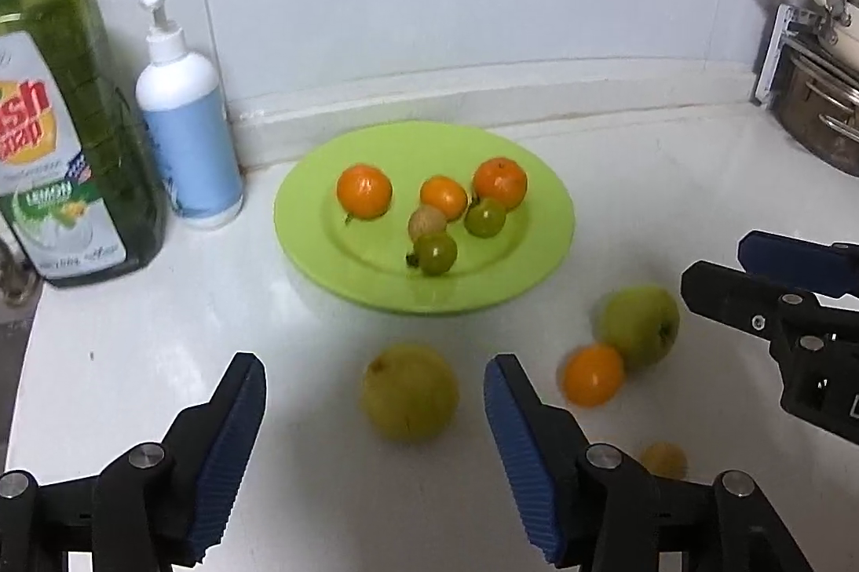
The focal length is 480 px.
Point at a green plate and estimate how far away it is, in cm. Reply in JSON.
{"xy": [356, 258], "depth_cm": 32.7}
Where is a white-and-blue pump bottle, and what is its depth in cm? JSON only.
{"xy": [177, 89], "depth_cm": 28.8}
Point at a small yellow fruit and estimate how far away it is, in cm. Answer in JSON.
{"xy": [665, 460], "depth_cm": 18.8}
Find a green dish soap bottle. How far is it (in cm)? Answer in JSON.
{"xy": [59, 145], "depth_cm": 24.8}
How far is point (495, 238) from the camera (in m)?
0.340
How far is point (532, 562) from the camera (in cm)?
18.0
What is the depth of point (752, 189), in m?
0.387
